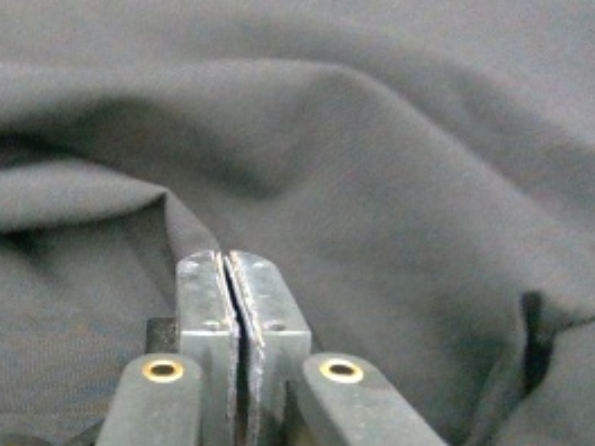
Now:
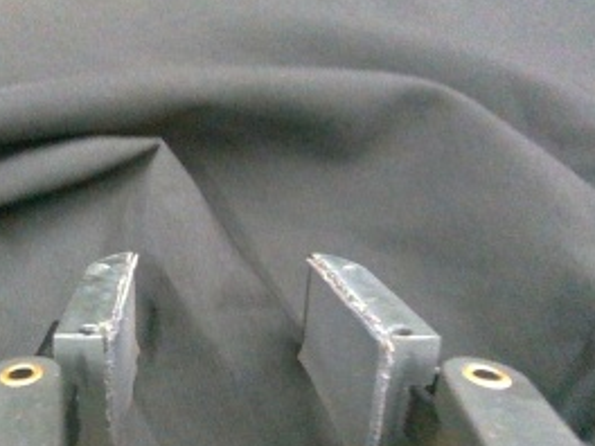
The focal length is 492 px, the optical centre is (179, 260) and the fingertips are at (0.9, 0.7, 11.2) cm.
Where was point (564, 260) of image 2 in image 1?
[481, 258]
